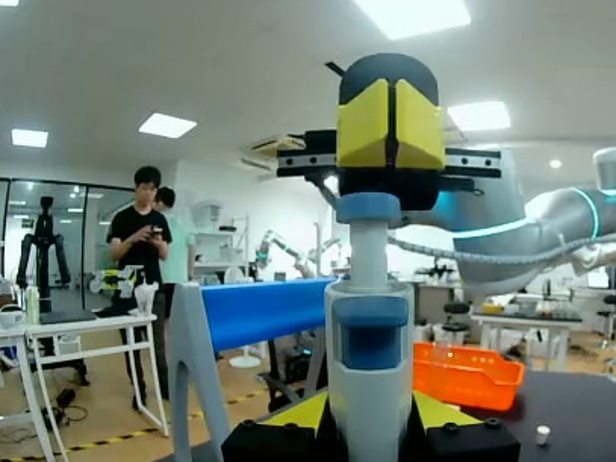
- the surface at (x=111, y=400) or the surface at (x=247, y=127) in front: The surface at (x=111, y=400)
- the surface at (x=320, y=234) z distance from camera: 3.58 m
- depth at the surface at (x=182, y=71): 2.49 m
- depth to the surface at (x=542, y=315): 1.43 m
